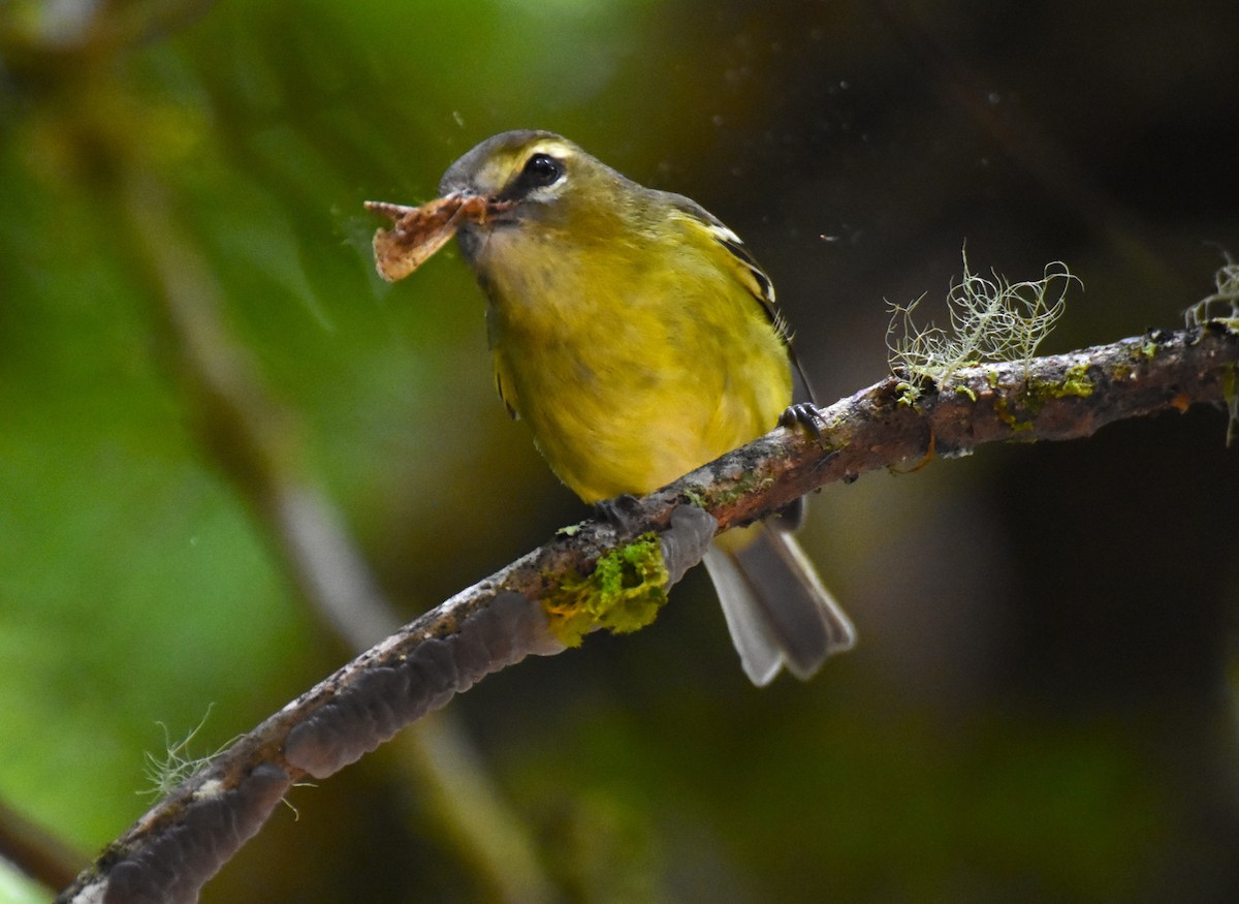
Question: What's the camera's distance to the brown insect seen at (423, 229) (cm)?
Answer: 23.2 centimetres

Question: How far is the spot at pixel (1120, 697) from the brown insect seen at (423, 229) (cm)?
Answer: 16.0 centimetres

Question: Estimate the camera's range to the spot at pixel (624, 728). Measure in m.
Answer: 0.339 metres

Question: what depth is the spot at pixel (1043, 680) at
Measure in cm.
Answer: 31.2 centimetres

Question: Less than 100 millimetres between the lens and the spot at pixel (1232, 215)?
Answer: nope

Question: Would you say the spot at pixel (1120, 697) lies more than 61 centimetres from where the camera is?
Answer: nope

